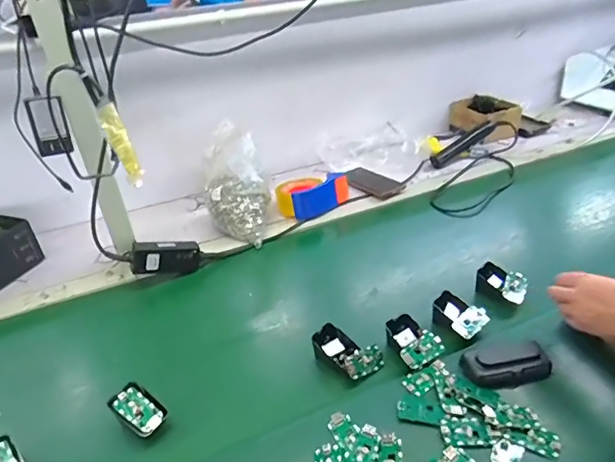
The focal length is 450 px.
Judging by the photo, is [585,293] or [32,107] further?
[32,107]

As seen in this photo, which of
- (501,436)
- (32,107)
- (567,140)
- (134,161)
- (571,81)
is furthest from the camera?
(571,81)

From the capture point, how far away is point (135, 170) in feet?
1.214

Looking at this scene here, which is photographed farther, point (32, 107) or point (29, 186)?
point (29, 186)

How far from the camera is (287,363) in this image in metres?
0.634

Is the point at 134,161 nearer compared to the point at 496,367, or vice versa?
the point at 134,161

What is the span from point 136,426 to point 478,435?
39.8 centimetres

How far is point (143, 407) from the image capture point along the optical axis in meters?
0.549

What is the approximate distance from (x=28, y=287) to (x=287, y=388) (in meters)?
0.538

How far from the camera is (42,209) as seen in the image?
1.096 metres

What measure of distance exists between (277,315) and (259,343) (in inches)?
2.38

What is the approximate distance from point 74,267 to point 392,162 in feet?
2.522

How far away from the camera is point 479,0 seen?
4.586 ft

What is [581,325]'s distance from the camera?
559 mm

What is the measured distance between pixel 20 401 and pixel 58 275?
29.9 cm

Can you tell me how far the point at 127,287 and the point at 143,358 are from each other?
0.686ft

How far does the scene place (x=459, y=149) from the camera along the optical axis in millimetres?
1168

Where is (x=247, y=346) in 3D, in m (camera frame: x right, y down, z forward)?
(-0.091, 0.174, 0.679)

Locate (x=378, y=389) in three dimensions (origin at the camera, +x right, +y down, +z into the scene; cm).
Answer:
(8.9, 20.1, 56.9)

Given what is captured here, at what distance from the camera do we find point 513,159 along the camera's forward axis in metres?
1.118

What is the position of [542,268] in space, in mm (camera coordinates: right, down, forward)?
(624, 99, 1205)

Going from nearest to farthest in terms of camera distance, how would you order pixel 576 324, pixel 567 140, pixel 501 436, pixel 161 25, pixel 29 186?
pixel 501 436, pixel 576 324, pixel 161 25, pixel 29 186, pixel 567 140

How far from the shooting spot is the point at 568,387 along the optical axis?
2.029 ft
